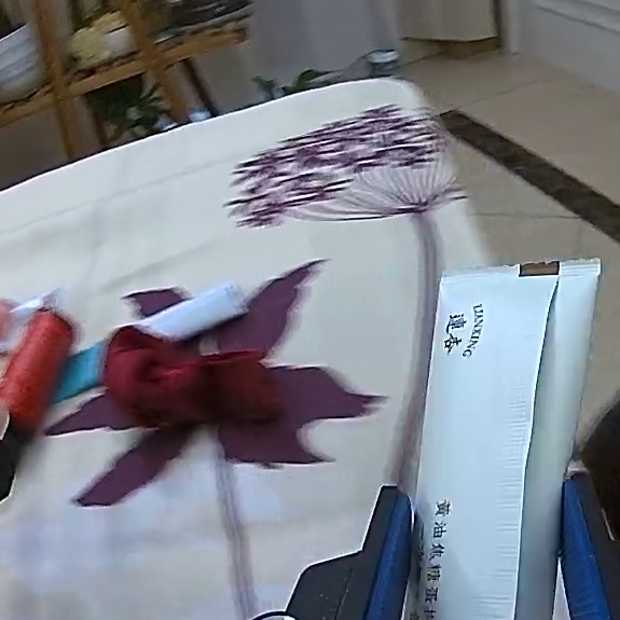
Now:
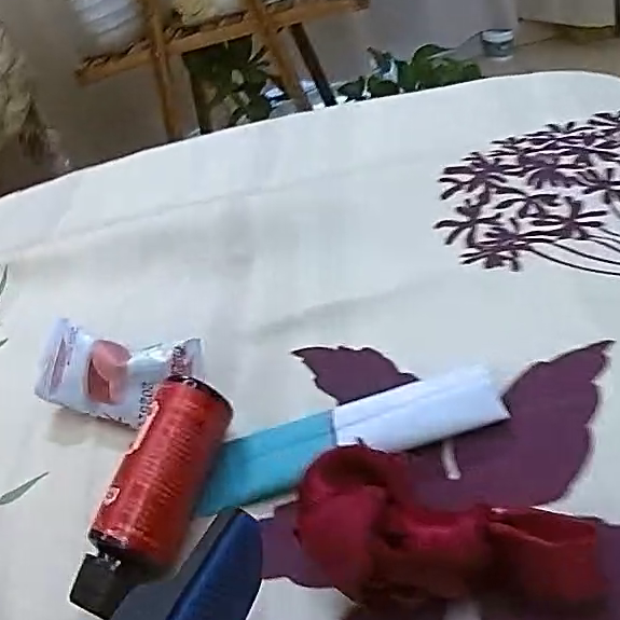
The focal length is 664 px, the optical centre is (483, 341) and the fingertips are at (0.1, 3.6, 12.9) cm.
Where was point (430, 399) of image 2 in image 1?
[198, 305]
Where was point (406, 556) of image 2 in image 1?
[160, 390]
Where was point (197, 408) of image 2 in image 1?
[54, 326]
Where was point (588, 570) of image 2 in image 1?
[261, 384]
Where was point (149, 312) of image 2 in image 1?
[36, 287]
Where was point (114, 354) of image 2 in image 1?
[5, 306]
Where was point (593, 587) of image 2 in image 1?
[264, 395]
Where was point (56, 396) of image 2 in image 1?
out of view
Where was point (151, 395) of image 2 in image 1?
[26, 325]
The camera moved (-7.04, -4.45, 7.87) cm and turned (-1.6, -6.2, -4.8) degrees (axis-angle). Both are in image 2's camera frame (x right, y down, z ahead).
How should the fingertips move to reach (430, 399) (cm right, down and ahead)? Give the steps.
Match in image 1: (198, 305)
Lens distortion: too large to triangulate
Estimated depth ≈ 17.5 cm
Right of the camera = (x - centre x) * depth / focal length = (430 - 483) * 17.5 / 664 = -1.4 cm
Down from the camera = (y - centre y) * depth / focal length = (399 - 341) * 17.5 / 664 = 1.5 cm
From the fingertips = (right, down, depth) - fingertips = (-1.4, 1.5, 17.5) - (0.1, 3.6, 12.9) = (-1.5, -2.1, 4.6) cm
Between the fingers? no
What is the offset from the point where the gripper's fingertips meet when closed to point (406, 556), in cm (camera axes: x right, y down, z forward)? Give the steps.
Match in image 1: (160, 390)
Lens distortion: noticeable, but triangulation still works here
Corrected for the turn = (160, 390) rotated by (1.6, 6.2, 4.8) degrees = (243, 347)
Parallax in y = 347 - 556 = -209 px
Pixels from centre = 347 - 341 = 6 px
Depth = (focal length * move down - pixels from centre * move ahead) / parallax = (664 * (-4.45) - 6 * 7.87) / (-209) = (-2954.8 - 47.22) / (-209) = -3002.02 / (-209) = 14.4 cm
Right of the camera ≈ -1.7 cm
Down from the camera ≈ 4.9 cm
From the fingertips = (right, down, depth) - fingertips = (-1.7, 4.9, 14.4) - (0.1, 3.6, 12.9) = (-1.8, 1.3, 1.5) cm
Between the fingers? maybe
